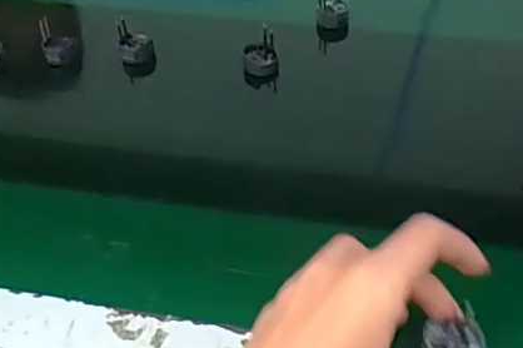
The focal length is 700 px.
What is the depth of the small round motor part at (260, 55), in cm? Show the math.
Opposite edges: (263, 25), (263, 78)
Physical size ≈ 4.1 cm
Size in the image = 78 - 25 = 53 px
Distance from the camera = focal length · physical size / size in the image = 700 · 4.1 / 53 = 54.2 cm
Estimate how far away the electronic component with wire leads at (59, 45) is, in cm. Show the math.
Opposite edges: (46, 16), (46, 62)
Physical size ≈ 3.6 cm
Size in the image = 62 - 16 = 46 px
Distance from the camera = focal length · physical size / size in the image = 700 · 3.6 / 46 = 54.8 cm
